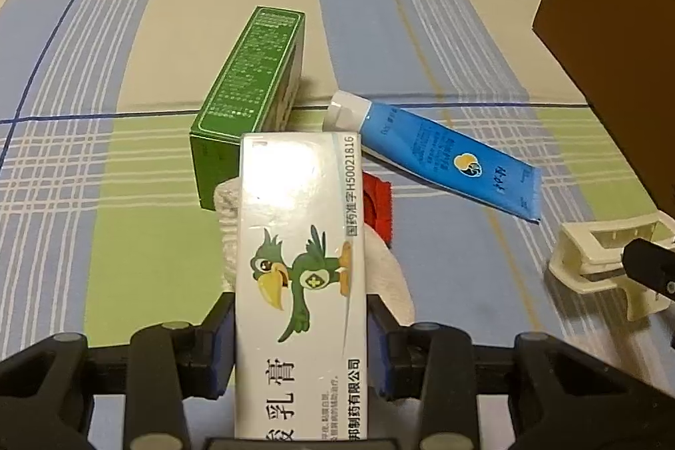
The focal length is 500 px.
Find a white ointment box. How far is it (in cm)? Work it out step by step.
Location: (298, 238)
Edge pixels: (234, 286), (365, 286)
Span in pixels = 365 − 234 = 131 px
Physical span ≈ 3.6 cm
Distance = focal length × physical span ÷ span in pixels = 500 × 3.6 ÷ 131 = 13.7 cm
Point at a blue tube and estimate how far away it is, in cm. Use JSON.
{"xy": [449, 161], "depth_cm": 27.7}
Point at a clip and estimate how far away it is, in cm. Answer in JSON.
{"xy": [609, 243], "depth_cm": 21.5}
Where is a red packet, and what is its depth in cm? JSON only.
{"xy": [379, 206], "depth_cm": 25.3}
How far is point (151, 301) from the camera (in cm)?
21.5
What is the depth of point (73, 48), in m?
0.330
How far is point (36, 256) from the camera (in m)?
0.223
